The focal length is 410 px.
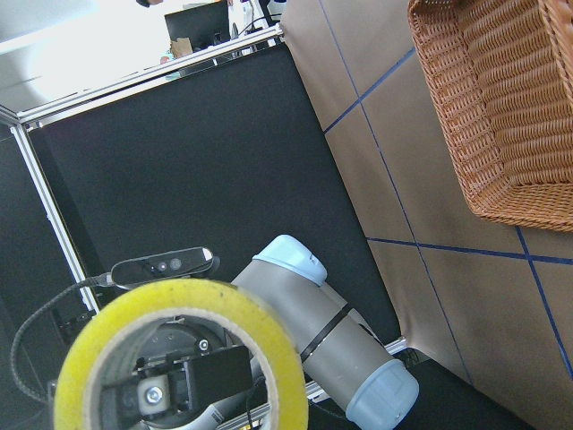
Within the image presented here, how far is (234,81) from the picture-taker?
1.401m

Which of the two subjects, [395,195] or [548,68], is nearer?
[548,68]

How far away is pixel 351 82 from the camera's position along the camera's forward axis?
1050 millimetres

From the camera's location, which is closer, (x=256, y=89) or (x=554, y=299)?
(x=554, y=299)

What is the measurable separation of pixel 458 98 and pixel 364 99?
16.01 inches

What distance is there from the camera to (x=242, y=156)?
4.596 ft

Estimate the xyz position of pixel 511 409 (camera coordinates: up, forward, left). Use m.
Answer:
(-0.438, 0.921, -0.501)

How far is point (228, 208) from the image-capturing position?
54.88 inches

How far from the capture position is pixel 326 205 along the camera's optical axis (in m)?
1.429

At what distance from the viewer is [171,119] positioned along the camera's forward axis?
1.374 m

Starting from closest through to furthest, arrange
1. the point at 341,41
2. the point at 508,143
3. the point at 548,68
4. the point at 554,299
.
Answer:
the point at 548,68, the point at 508,143, the point at 554,299, the point at 341,41

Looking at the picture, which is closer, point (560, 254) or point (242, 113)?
point (560, 254)

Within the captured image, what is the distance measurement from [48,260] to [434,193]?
1156 mm

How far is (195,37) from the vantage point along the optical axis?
2175 mm

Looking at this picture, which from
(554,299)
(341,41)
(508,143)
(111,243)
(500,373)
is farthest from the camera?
(111,243)

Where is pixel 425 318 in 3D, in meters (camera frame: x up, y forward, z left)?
(-0.304, 1.200, -0.400)

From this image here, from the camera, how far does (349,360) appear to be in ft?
1.296

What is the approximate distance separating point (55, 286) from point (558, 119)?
136.3 centimetres

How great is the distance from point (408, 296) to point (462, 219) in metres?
0.517

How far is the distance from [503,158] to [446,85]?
0.139 m

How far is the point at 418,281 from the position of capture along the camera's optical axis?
114.4 cm

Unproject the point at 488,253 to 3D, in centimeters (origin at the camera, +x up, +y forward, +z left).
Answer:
(-7.5, 77.1, -37.4)

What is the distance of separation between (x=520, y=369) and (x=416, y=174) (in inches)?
17.48
